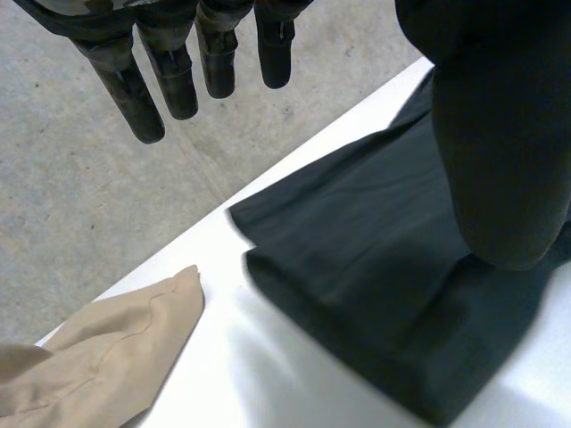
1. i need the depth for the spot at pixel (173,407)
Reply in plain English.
It's roughly 233mm from the lens.
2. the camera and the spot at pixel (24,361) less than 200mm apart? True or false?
False
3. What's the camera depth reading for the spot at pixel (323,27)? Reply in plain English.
731mm, roughly.
